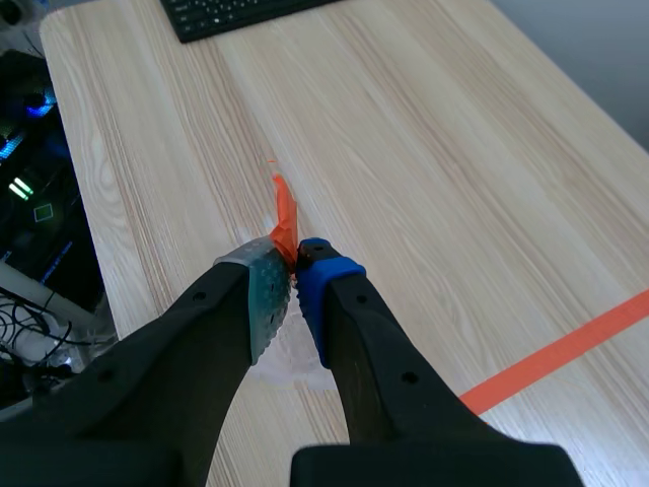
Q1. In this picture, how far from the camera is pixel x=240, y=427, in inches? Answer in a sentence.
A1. Along the camera's viewing axis, pixel x=240, y=427 is 12.6 in out.

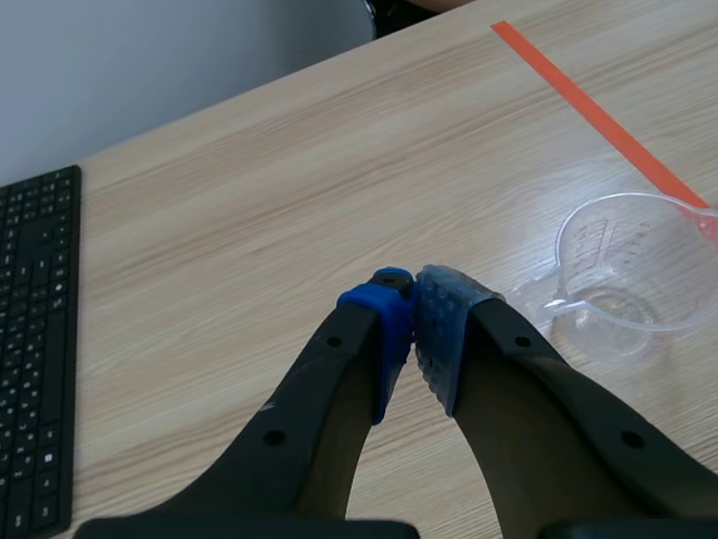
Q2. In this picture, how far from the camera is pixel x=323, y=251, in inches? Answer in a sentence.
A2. Along the camera's viewing axis, pixel x=323, y=251 is 17.4 in out.

